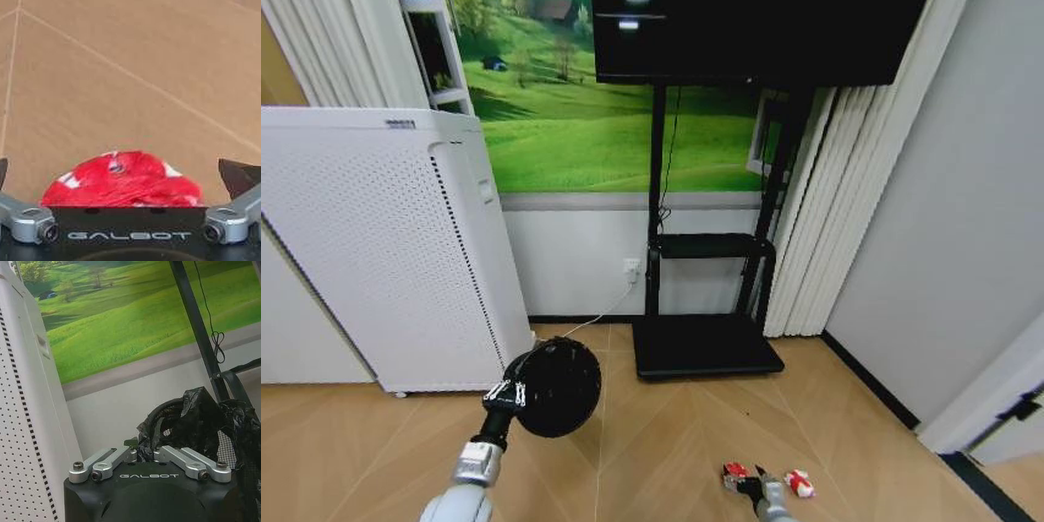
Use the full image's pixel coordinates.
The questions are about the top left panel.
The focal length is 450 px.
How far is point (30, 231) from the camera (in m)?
0.122
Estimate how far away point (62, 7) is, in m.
0.415
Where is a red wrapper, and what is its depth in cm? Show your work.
Location: (120, 181)
Edges: (55, 180), (190, 178)
Size in pixels = √((190 - 55)² + (180 - 178)²) = 135 px
Actual size ≈ 7.4 cm
Depth = focal length × actual size / size in pixels = 450 × 7.4 / 135 = 24.7 cm
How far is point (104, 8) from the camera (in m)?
0.414
